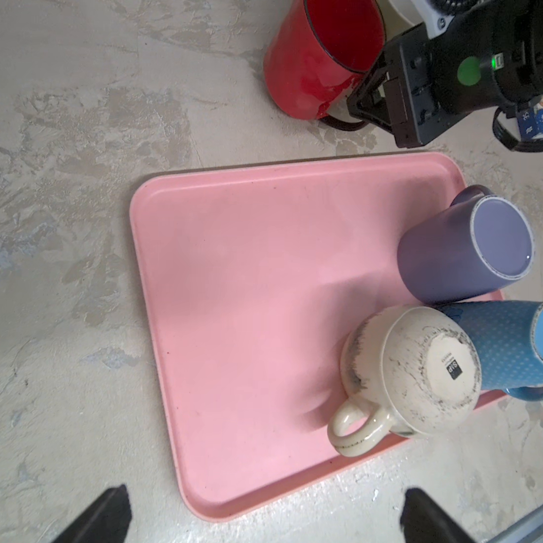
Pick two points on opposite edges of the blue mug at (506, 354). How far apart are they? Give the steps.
Physical size ≈ 7.5 cm
Endpoints: (506, 300), (506, 392)
Size in pixels = 392 − 300 = 92 px
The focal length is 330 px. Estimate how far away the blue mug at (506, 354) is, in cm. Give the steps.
Distance from the camera = focal length × physical size / size in pixels = 330 × 7.5 / 92 = 26.9 cm
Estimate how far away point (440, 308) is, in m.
0.342
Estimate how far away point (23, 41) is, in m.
0.297
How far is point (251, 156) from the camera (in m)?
0.337
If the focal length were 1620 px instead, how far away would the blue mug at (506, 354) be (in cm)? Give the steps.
Distance from the camera = focal length × physical size / size in pixels = 1620 × 7.5 / 92 = 132.1 cm
